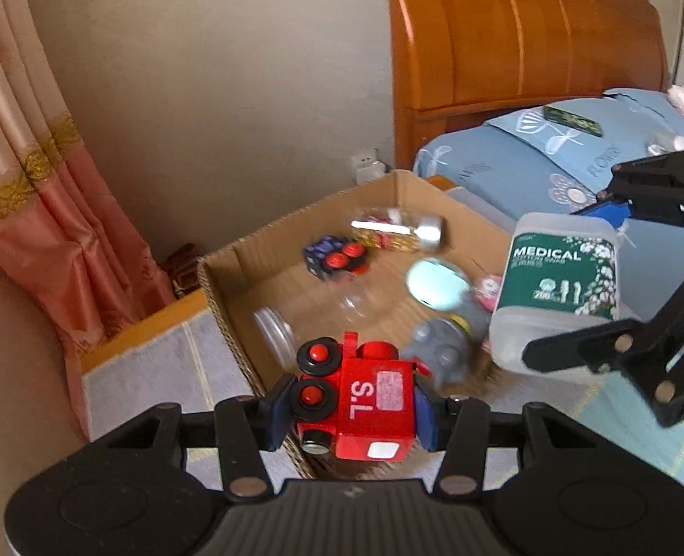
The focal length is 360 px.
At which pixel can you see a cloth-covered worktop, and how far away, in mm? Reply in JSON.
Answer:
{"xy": [156, 359], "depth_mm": 332}

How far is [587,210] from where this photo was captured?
166 mm

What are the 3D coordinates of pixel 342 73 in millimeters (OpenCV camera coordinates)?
(-4, -525, 806)

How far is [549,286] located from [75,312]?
67.9 centimetres

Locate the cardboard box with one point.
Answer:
(228, 301)

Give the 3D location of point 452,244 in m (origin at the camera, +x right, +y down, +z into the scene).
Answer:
(0.121, -0.037, 0.379)

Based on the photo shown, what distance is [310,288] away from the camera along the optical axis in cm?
36.6

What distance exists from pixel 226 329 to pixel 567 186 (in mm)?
738

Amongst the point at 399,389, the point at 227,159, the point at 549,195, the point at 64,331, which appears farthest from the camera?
the point at 227,159

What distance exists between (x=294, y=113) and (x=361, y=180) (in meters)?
0.295

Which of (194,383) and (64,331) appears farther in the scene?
(64,331)

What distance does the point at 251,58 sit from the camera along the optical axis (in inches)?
27.10

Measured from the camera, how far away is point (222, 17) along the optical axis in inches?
23.30

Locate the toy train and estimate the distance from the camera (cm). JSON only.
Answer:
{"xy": [357, 397], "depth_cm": 12.6}

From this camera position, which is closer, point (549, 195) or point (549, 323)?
point (549, 323)

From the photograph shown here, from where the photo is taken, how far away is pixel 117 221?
58.4cm

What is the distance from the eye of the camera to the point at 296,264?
0.393 m

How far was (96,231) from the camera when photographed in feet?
1.705

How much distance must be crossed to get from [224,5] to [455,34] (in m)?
0.524

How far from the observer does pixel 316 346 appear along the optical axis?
0.143 metres
